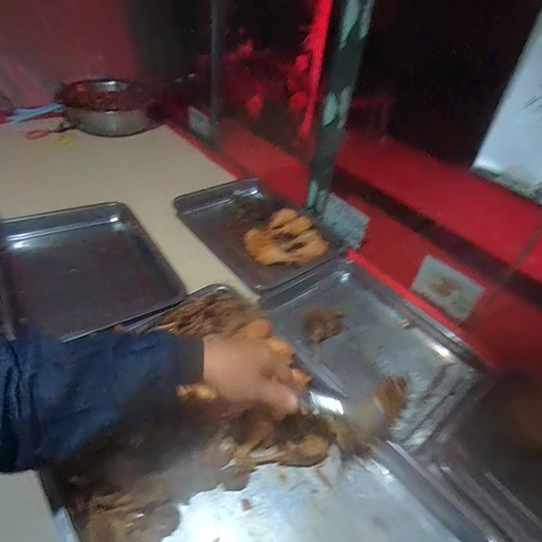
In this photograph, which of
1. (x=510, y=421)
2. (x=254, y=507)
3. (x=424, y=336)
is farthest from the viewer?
(x=424, y=336)

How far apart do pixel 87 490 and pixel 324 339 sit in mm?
430

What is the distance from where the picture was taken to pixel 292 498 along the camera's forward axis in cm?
49.6

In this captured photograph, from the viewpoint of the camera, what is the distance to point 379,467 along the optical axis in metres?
0.536

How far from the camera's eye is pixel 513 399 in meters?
0.611

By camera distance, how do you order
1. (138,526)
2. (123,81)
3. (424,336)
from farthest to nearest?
(123,81)
(424,336)
(138,526)

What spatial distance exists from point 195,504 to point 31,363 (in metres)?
0.284

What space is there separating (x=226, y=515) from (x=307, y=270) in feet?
1.597

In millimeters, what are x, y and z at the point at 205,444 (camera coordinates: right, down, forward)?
(-91, 241, 507)

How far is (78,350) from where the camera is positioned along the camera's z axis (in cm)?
34.4

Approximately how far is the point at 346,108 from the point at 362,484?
29.16 inches

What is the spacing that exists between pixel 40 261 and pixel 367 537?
2.592ft

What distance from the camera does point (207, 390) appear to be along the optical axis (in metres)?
0.562

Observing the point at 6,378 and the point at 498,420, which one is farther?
the point at 498,420

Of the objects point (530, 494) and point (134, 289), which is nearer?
point (530, 494)

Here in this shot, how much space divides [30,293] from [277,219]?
0.618m

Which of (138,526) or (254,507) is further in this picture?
(254,507)

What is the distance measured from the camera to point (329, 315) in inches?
29.01

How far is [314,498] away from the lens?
1.637 feet

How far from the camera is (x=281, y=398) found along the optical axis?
16.39 inches

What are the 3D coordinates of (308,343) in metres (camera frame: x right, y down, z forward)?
(0.069, 0.133, 0.672)

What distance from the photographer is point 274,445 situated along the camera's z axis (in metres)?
0.534

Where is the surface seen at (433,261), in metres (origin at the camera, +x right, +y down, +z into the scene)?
(0.337, -0.019, 0.757)
